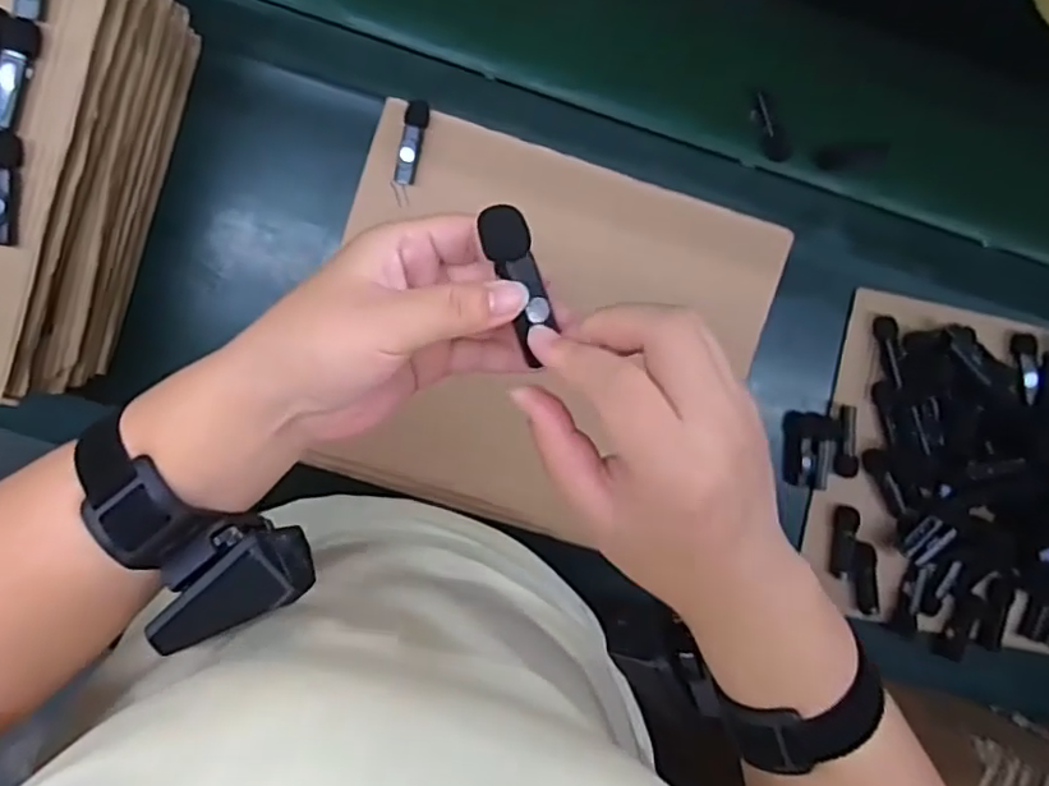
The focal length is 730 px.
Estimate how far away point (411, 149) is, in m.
0.572
